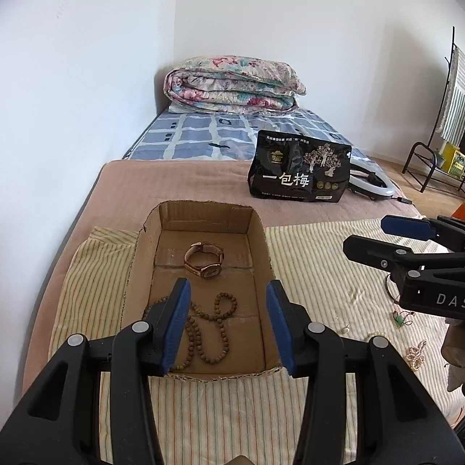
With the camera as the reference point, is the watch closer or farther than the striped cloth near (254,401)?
farther

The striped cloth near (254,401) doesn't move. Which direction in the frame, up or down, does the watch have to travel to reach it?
down

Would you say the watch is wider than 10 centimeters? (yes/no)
no

